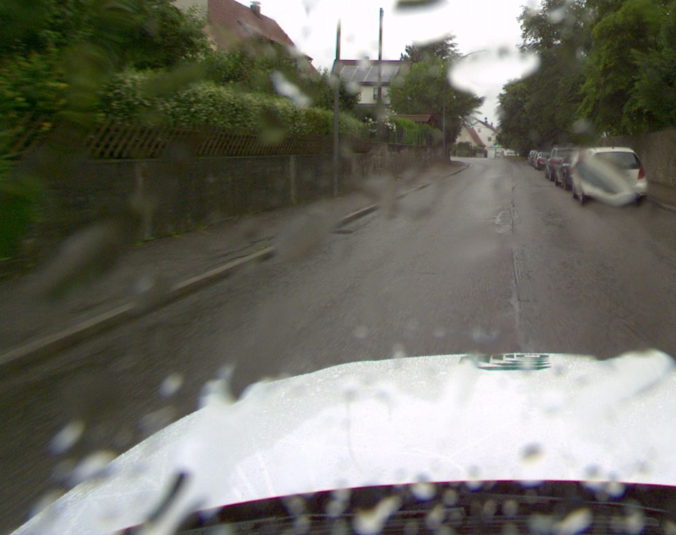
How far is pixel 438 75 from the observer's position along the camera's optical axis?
47.4 metres

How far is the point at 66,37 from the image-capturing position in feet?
29.1

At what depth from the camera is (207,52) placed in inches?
619

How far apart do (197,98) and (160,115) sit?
1206 millimetres

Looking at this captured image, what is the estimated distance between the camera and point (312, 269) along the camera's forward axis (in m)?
7.66

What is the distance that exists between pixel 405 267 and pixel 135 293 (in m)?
2.93

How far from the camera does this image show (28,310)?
616 centimetres

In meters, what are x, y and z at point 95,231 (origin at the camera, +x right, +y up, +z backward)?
(-3.15, 0.58, -8.87)

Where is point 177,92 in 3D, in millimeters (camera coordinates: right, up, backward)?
(-2797, 3142, -10728)

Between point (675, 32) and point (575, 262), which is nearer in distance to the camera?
point (575, 262)

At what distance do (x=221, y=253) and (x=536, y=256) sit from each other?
458cm

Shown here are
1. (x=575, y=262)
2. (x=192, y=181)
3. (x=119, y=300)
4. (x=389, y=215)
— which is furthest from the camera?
(x=389, y=215)

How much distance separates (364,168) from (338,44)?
6.07 meters

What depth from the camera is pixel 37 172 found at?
26.0 ft

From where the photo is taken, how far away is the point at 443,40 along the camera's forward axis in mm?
71266

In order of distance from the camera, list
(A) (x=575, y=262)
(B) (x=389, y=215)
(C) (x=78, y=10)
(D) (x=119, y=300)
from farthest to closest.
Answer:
1. (B) (x=389, y=215)
2. (C) (x=78, y=10)
3. (A) (x=575, y=262)
4. (D) (x=119, y=300)

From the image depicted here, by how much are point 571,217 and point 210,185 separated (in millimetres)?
7369

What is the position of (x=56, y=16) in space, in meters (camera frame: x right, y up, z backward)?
(-3.79, 3.47, -8.49)

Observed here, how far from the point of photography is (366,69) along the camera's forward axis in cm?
5793

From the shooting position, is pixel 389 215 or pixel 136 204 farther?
pixel 389 215

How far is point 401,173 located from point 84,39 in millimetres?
21572

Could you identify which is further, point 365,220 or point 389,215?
point 389,215

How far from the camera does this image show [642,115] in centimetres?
2549
